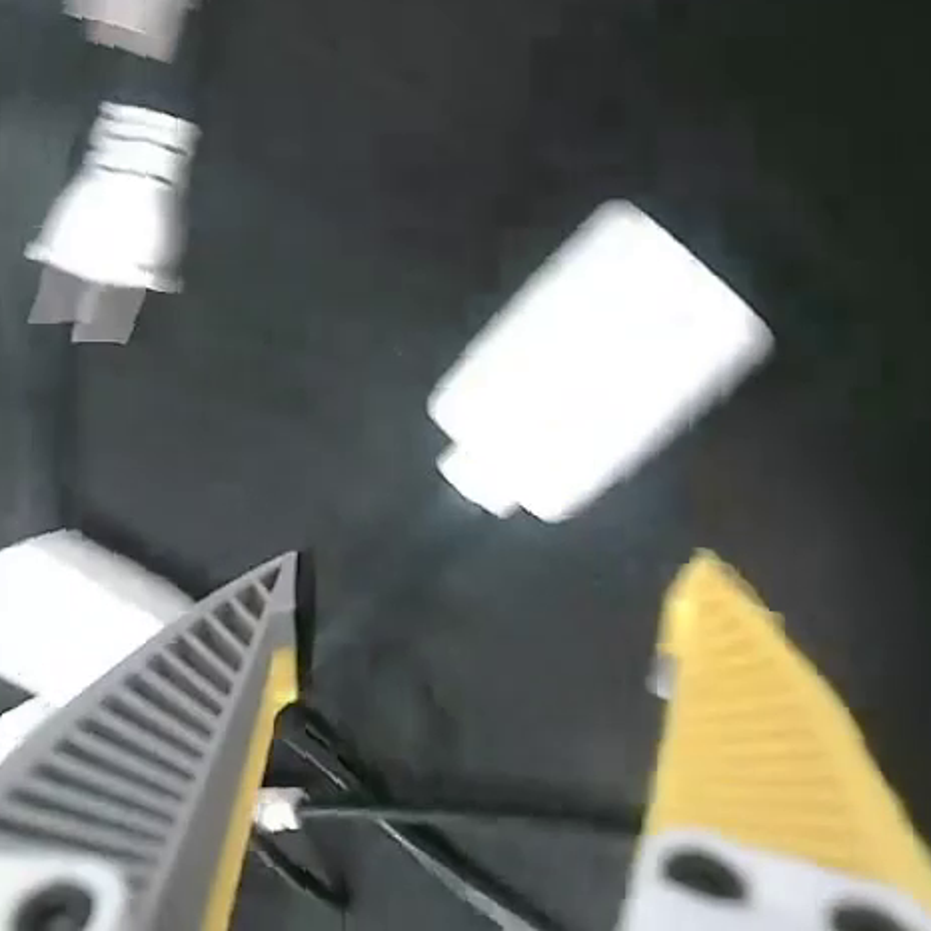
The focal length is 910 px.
Please work out how wide the rounded white adaptor seen at (602, 364) is.
[A] 4 cm
[B] 2 cm
[A]
How long is the rounded white adaptor seen at (602, 364) please?
[A] 6 cm
[B] 12 cm
[A]
How far is the rounded white adaptor seen at (602, 364) from the white block seen at (60, 612)?
[A] 29 cm
[B] 43 cm
[C] 20 cm
[D] 13 cm
[D]
From this vantage point, how far off is the rounded white adaptor seen at (602, 364)?
[A] 16 cm
[B] 23 cm
[A]
